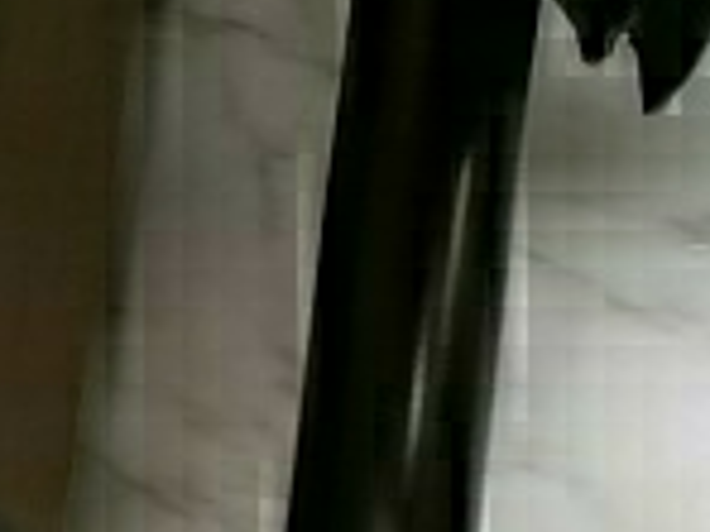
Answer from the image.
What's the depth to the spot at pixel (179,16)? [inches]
10.0
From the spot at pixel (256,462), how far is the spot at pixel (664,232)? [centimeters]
7.7
